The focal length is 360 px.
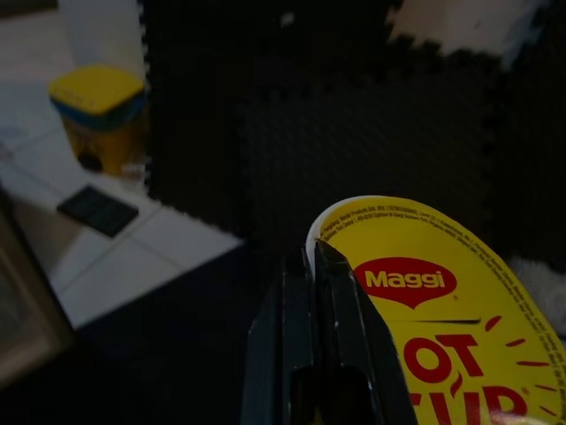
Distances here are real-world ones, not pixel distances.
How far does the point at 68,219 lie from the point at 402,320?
109.9cm

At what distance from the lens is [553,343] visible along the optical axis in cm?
12.8

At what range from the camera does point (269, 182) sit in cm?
89.0

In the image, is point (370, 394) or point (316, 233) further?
point (316, 233)

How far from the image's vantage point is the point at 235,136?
915 mm

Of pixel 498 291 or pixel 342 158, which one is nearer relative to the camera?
pixel 498 291

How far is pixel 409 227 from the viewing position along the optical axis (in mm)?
146

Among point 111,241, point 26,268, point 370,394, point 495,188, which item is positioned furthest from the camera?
point 111,241

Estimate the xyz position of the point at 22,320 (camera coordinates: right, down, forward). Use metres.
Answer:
(-0.479, 0.196, 0.643)

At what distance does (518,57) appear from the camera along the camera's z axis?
2.277ft

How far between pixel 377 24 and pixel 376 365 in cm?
78.1

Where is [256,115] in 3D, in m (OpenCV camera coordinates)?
(-0.070, -0.234, 0.863)

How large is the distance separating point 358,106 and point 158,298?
67.0cm

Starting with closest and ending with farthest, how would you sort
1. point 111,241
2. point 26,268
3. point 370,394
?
1. point 370,394
2. point 26,268
3. point 111,241

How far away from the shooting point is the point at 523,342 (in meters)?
0.129

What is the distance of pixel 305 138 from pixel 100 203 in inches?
25.34

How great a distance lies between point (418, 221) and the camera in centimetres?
14.6

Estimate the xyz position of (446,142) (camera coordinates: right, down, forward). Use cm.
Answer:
(34.5, -15.1, 76.4)

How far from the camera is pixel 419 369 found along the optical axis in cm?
11.7

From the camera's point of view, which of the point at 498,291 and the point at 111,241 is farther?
the point at 111,241

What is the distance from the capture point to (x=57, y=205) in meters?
1.025

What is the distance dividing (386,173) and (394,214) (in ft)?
2.290

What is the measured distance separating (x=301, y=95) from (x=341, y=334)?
801 mm
